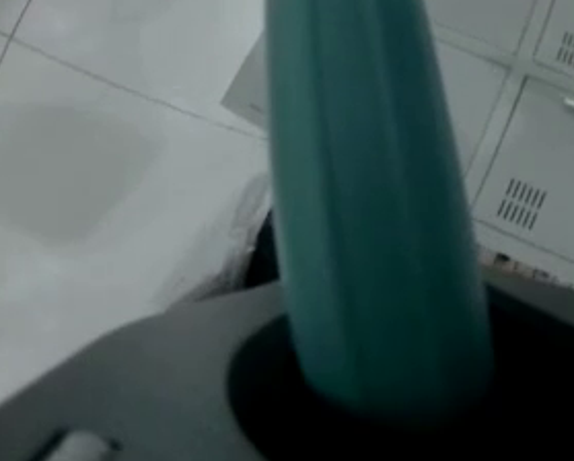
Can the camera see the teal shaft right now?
yes
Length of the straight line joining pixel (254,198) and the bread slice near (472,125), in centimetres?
I can't tell, because I don't see any bread slice.
